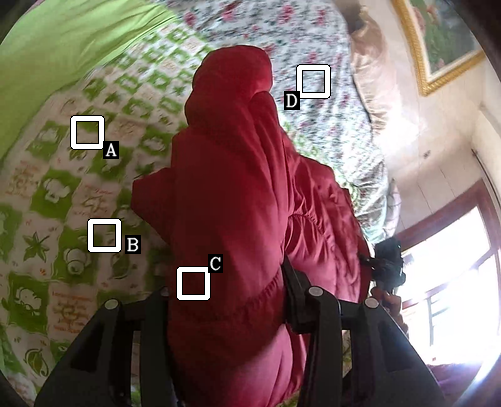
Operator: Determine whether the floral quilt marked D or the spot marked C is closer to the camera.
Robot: spot marked C
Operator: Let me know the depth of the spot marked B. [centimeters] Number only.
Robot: 11.0
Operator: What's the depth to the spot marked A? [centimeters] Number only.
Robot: 13.5
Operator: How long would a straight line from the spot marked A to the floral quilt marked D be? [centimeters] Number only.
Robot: 52.3
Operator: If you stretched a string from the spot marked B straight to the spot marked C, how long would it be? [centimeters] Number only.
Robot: 8.6
